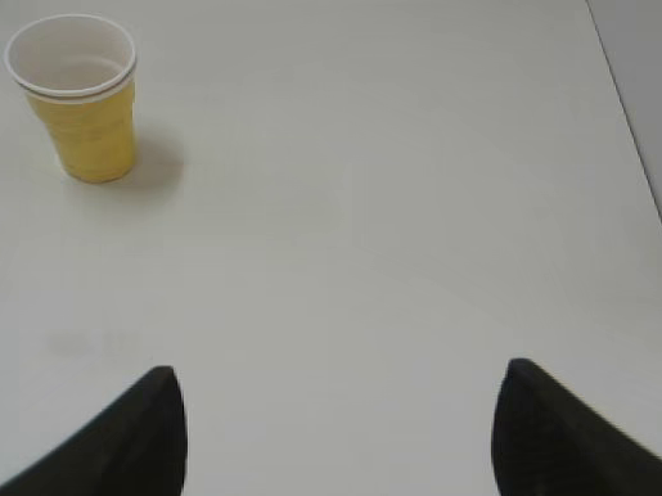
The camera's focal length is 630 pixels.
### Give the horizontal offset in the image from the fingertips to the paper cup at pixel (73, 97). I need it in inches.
5.6 in left.

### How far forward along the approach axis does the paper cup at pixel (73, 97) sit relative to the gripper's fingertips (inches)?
About 10.3 in.

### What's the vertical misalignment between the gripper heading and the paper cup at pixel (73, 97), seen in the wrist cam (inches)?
0.9 in up.

